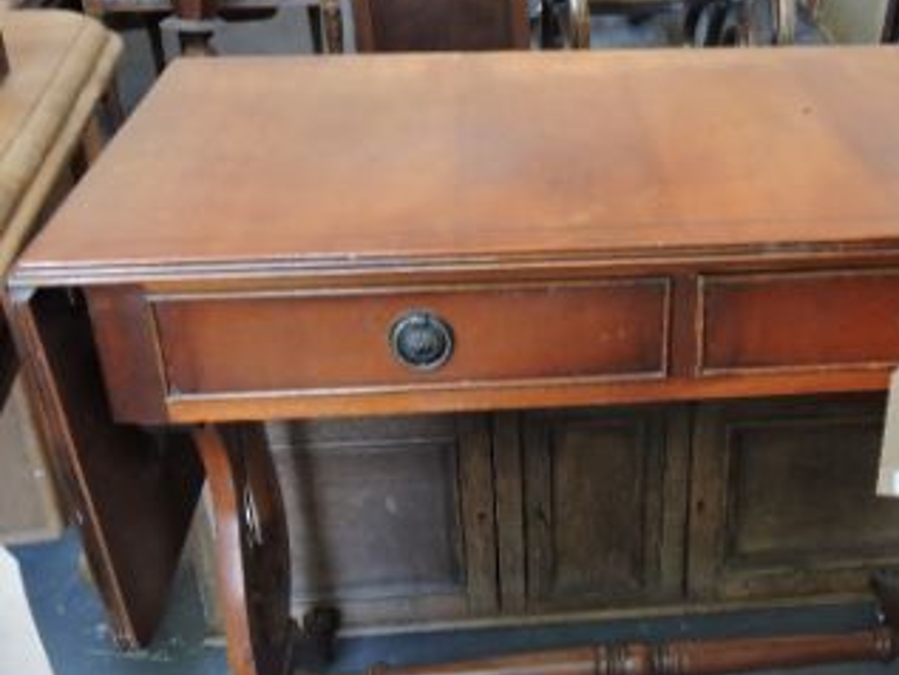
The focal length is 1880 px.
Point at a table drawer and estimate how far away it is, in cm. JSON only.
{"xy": [398, 341], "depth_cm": 127.0}
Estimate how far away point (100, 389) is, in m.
1.287
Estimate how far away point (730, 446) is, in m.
1.816
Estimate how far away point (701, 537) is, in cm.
188.8
